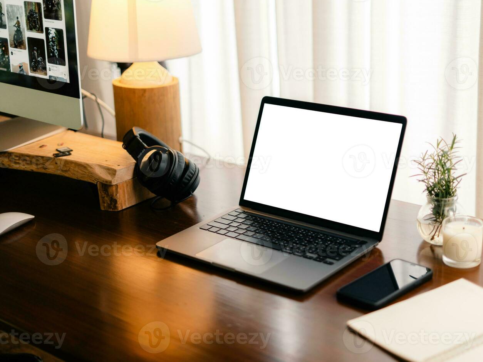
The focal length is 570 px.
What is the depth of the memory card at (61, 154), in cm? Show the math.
Opposite edges: (53, 155), (71, 152)
Physical span across the view ≈ 4.1 cm
Span in pixels = √((71 − 53)² + (155 − 152)²) = 18 px
Depth = focal length × physical span ÷ span in pixels = 570 × 4.1 ÷ 18 = 129.8 cm
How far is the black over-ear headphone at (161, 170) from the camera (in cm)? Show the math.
Opposite edges: (122, 139), (196, 188)
Physical span across the view ≈ 18.4 cm
Span in pixels = √((196 − 122)² + (188 − 139)²) = 89 px
Depth = focal length × physical span ÷ span in pixels = 570 × 18.4 ÷ 89 = 117.8 cm
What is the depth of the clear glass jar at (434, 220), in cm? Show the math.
Opposite edges: (437, 198), (437, 246)
Physical span across the view ≈ 8.1 cm
Span in pixels = 246 − 198 = 48 px
Depth = focal length × physical span ÷ span in pixels = 570 × 8.1 ÷ 48 = 96.2 cm
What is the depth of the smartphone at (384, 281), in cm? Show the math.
Opposite edges: (336, 297), (432, 271)
Physical span across the view ≈ 14.9 cm
Span in pixels = √((432 − 336)² + (297 − 271)²) = 99 px
Depth = focal length × physical span ÷ span in pixels = 570 × 14.9 ÷ 99 = 85.8 cm
